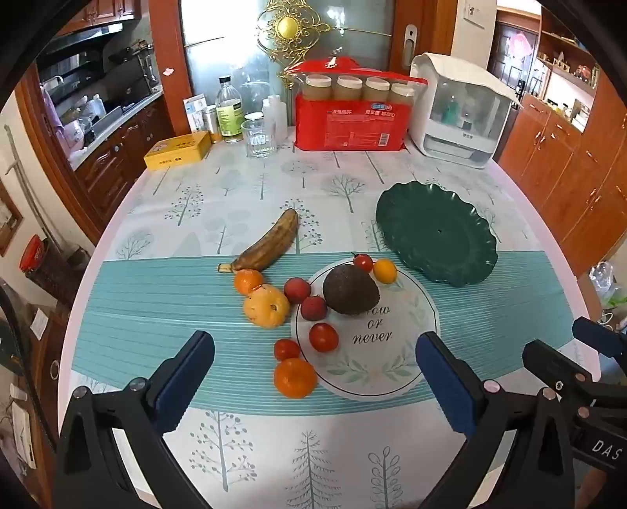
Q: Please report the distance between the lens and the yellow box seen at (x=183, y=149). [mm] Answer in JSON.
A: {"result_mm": 509}
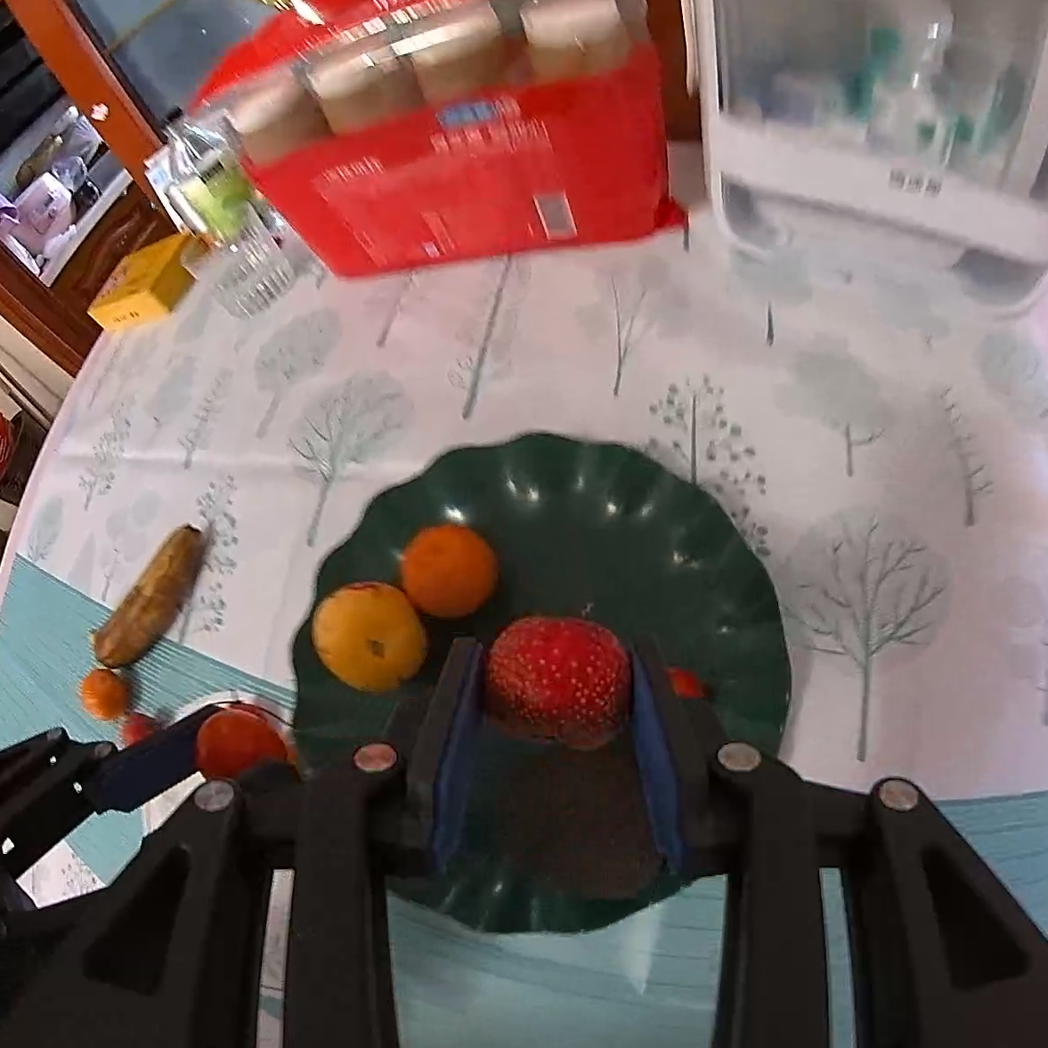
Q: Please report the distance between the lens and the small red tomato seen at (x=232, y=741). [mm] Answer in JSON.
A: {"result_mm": 134}
